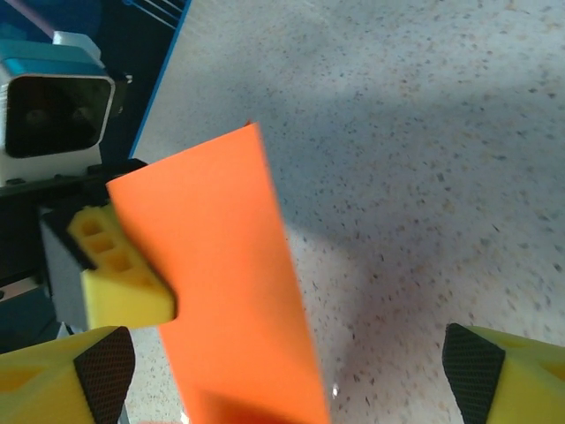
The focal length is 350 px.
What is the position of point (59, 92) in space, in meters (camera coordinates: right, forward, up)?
(-0.093, 0.142, 0.051)

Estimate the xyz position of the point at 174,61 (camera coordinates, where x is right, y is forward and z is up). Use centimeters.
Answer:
(-19.7, 61.8, 27.7)

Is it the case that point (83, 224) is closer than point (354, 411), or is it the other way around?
point (83, 224)

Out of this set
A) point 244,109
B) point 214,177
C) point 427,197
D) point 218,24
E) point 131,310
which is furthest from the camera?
point 218,24

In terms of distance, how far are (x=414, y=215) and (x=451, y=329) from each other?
10.0 cm

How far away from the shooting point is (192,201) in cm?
12.7

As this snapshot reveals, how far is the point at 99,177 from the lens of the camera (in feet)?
0.605

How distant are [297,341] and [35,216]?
139 millimetres

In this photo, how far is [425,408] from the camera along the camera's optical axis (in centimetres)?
15.3

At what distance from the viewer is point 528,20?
16.2 cm

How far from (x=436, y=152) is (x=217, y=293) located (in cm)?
13.3

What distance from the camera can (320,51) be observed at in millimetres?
283

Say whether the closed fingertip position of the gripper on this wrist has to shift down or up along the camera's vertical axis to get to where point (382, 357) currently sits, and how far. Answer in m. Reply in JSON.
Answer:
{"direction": "down", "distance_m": 0.037}

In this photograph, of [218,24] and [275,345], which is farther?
[218,24]

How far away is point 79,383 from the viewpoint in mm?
70

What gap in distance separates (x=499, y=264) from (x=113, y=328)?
0.147m

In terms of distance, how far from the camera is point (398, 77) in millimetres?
214

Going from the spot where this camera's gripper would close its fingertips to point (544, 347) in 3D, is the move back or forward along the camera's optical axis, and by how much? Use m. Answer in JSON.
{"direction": "back", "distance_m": 0.019}

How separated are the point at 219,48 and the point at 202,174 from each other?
40.9cm

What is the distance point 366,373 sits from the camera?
179 millimetres

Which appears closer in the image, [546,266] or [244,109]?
[546,266]

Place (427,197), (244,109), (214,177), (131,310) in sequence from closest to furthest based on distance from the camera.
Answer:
(214,177), (131,310), (427,197), (244,109)

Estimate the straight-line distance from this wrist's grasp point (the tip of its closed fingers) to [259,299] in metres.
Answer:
0.029

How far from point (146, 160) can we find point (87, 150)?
44.1 centimetres

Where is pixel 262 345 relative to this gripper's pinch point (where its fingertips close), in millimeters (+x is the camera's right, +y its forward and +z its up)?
(-9, 31, -12)

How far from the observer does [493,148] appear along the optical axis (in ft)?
0.523

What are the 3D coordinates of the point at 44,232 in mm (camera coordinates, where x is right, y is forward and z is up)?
(-106, 151, -8)
